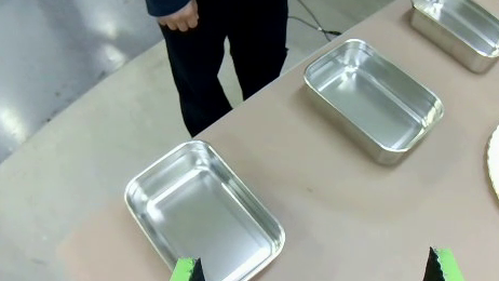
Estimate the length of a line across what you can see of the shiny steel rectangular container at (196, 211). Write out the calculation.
Actual size ~ 13.0 cm
Edges: (161, 256), (242, 184)
Size in pixels = sqrt((242 - 161)**2 + (256 - 184)**2) = 108 px
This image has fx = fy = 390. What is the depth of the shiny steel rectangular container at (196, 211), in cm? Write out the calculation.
Distance from the camera = focal length * actual size / size in pixels = 390 * 13.0 / 108 = 46.9 cm
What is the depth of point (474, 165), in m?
0.534
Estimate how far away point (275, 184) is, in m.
0.518
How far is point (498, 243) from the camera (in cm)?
47.8
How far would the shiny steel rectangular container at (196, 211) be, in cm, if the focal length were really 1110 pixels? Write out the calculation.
Distance from the camera = focal length * actual size / size in pixels = 1110 * 13.0 / 108 = 133.6 cm
